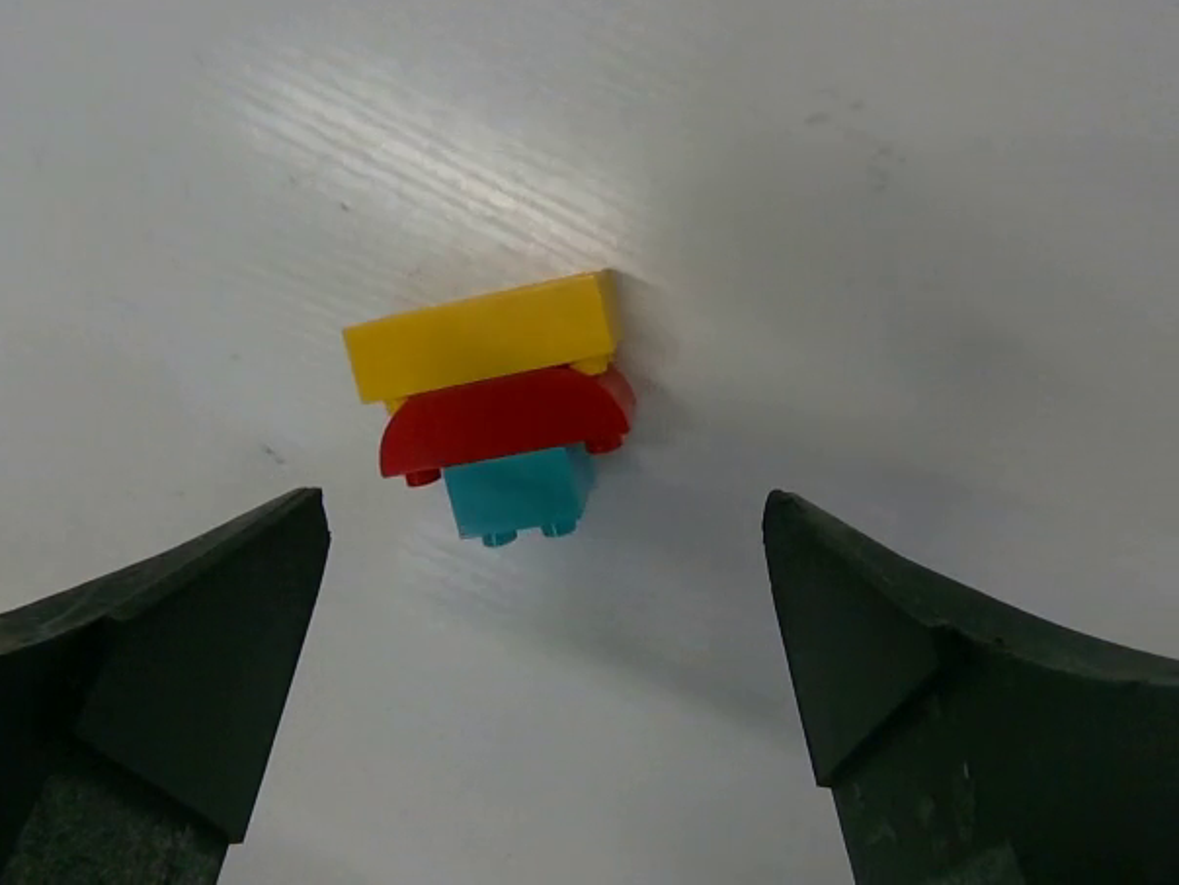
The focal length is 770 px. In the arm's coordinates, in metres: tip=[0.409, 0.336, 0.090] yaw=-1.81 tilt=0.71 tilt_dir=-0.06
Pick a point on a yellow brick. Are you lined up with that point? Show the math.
Yellow brick: at (551, 323)
Going straight down, the gripper lands at: (573, 461)
Offset right in the picture ≈ -0.005 m
Offset up in the picture ≈ 0.034 m
Picture right, in the arm's axes = (cos(yaw), sin(yaw)) = (cos(-1.81), sin(-1.81)) = (-0.237, -0.972)
Picture up, in the arm's axes = (-sin(yaw), cos(yaw)) = (0.972, -0.237)
Move = offset right × picture right + offset up × picture up = -0.005 × (-0.237, -0.972) + 0.034 × (0.972, -0.237) = (0.034, -0.003) m
Goal = tip + move = (0.409, 0.336) + (0.034, -0.003) = (0.443, 0.333) m
Distance to move = √(0.034² + (-0.003)²) = 0.034 m
Lined up (within 0.02 m)? 0.034 ≥ 0.02, so no
